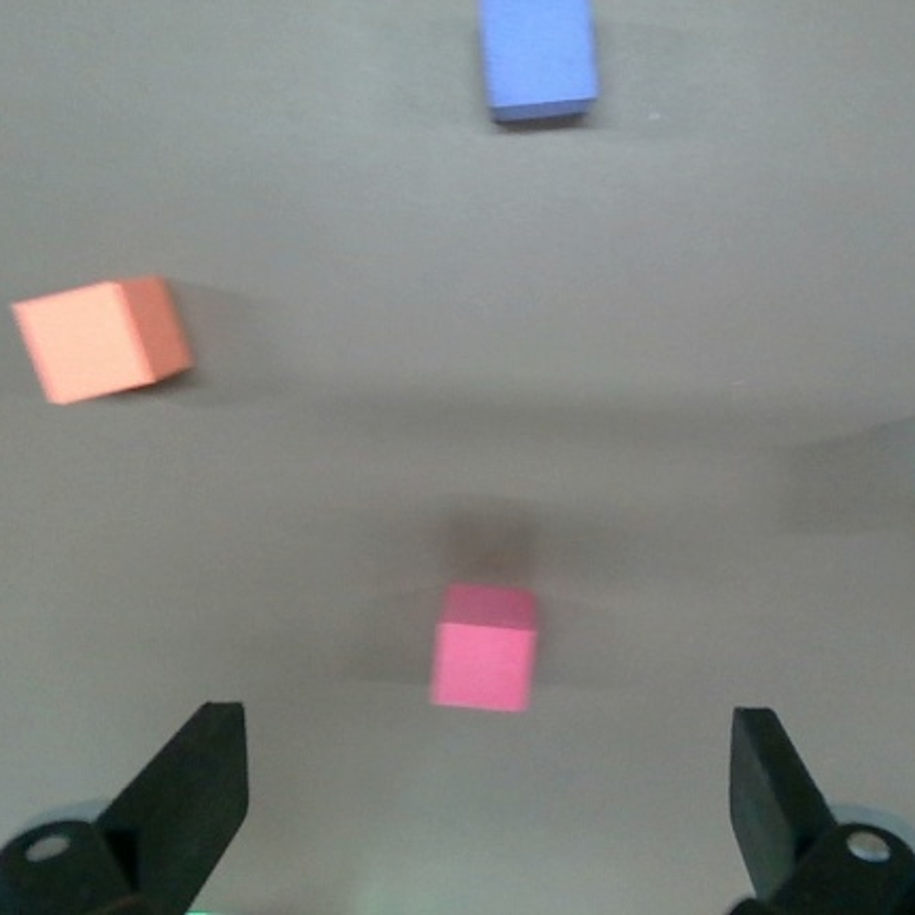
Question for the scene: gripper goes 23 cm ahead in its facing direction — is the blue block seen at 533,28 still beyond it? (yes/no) Yes.
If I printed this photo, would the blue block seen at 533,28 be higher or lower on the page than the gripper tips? Higher.
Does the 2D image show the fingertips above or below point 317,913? Above.
